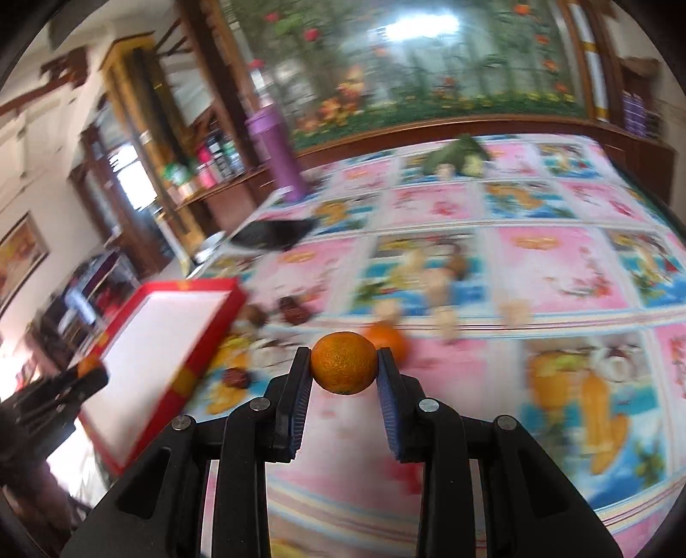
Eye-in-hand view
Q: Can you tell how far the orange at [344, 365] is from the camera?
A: 10.3 cm.
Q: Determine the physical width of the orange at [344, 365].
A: 2.8 cm.
